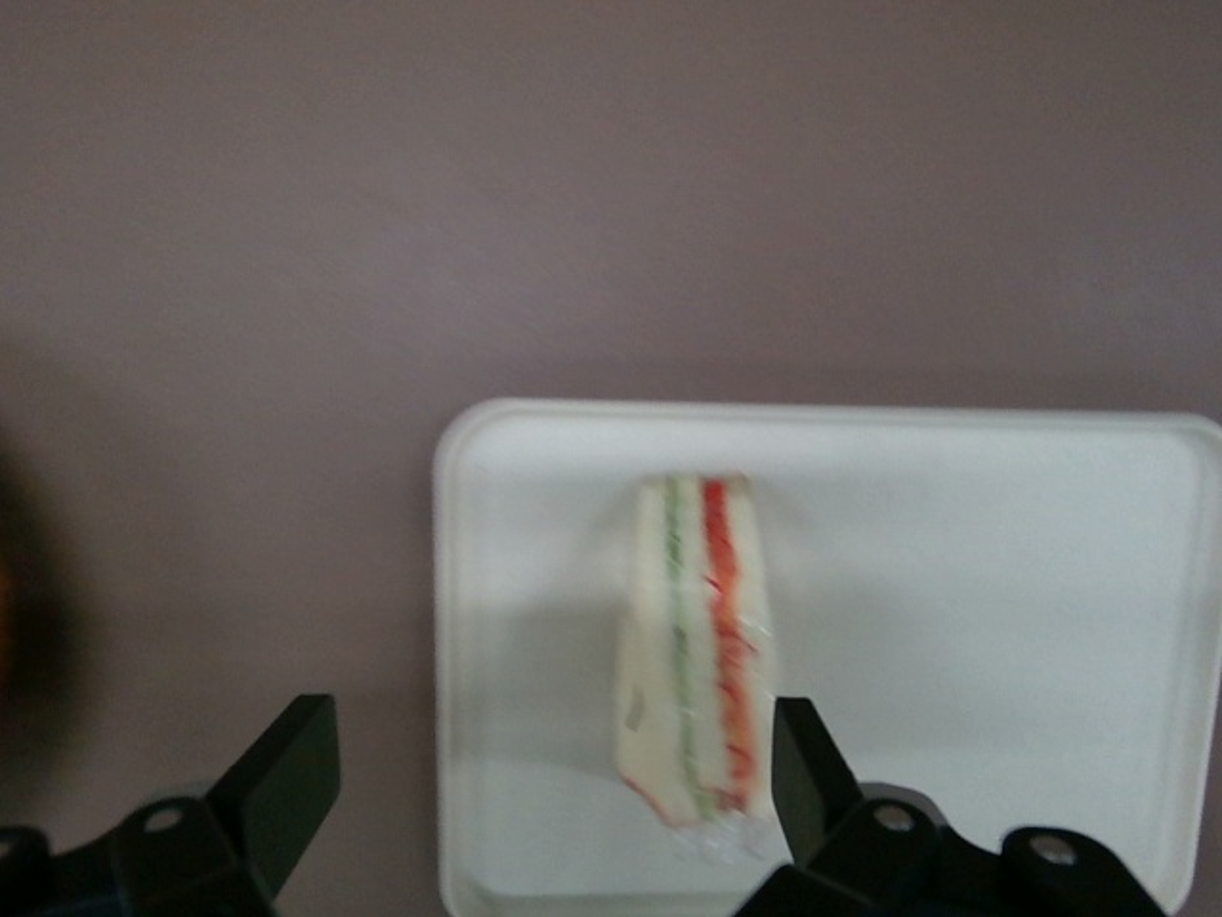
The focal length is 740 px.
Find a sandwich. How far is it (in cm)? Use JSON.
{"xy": [692, 650], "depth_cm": 29.7}
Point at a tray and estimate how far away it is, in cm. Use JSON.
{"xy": [993, 574], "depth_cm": 35.8}
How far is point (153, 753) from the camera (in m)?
0.35
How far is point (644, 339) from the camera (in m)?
0.34
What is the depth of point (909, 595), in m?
0.36
